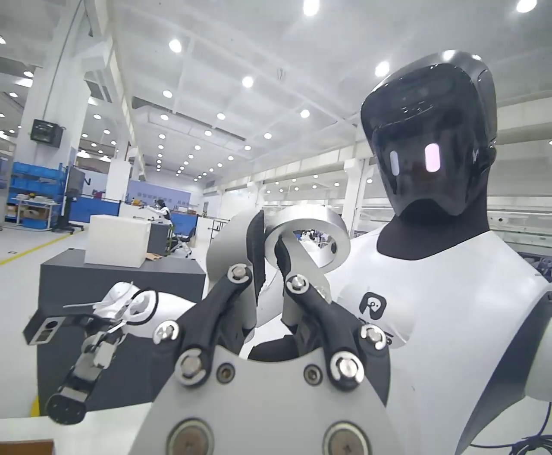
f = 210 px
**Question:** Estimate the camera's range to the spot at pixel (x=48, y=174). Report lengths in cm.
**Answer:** Roughly 438.2 cm.

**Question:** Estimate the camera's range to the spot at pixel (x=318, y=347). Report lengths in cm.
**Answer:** Roughly 7.3 cm.

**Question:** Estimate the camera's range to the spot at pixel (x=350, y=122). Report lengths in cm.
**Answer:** Roughly 504.8 cm.

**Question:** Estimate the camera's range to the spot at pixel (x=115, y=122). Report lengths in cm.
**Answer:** Roughly 573.2 cm.

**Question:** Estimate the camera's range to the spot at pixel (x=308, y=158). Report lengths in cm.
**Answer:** Roughly 700.6 cm.

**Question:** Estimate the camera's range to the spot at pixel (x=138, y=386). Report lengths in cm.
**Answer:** Roughly 98.0 cm.

